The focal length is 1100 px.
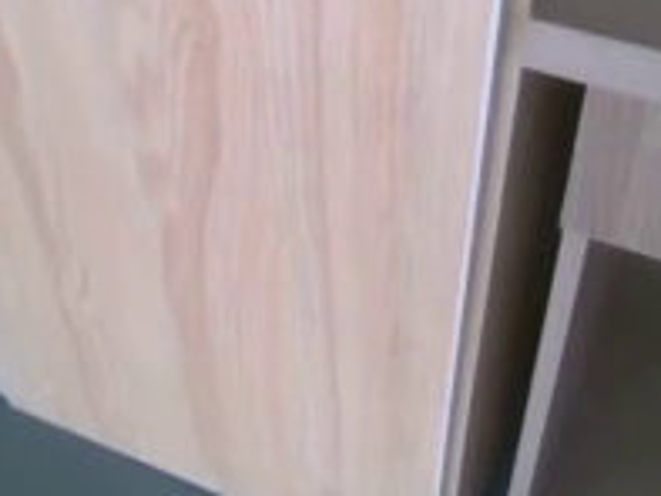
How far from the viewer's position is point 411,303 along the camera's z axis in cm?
67.5

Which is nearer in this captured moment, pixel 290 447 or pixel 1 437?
pixel 290 447

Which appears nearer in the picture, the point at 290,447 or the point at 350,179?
the point at 350,179

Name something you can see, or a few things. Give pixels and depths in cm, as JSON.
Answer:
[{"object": "cabinet door", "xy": [166, 48], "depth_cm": 59.1}]

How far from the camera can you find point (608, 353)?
103.8cm

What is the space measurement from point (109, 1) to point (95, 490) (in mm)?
664

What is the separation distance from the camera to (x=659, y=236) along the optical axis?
0.567 meters

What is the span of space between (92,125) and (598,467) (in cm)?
55.3

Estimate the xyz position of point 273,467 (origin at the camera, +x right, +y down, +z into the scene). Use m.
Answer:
(-0.047, 0.182, 0.913)

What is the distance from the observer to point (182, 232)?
28.12 inches

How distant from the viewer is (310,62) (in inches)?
21.99

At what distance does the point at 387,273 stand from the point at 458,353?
0.078 meters

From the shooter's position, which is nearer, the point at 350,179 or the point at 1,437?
the point at 350,179

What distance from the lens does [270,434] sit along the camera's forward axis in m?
0.870

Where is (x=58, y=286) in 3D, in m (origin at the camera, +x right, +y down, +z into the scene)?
(-0.207, 0.030, 0.833)

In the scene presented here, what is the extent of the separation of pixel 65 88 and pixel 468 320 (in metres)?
0.280

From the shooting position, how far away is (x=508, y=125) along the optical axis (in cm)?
54.2

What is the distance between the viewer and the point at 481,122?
543 mm
